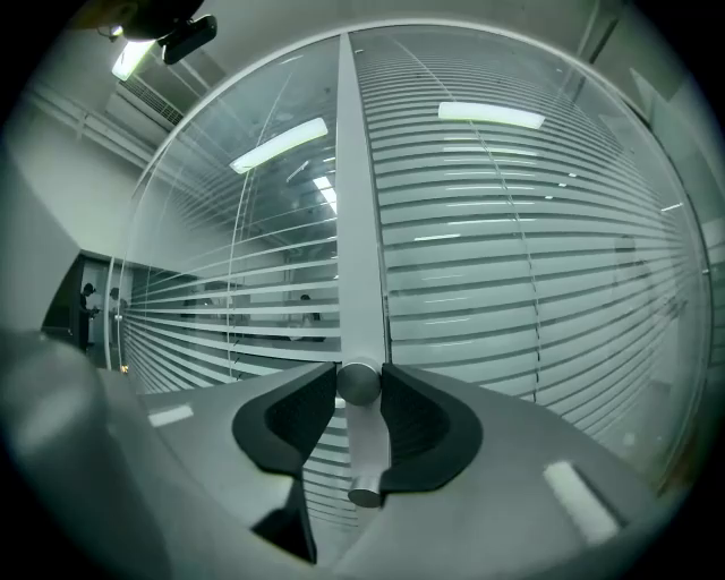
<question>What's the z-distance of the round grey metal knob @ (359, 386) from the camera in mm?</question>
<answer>115</answer>
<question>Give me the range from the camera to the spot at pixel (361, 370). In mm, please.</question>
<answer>116</answer>
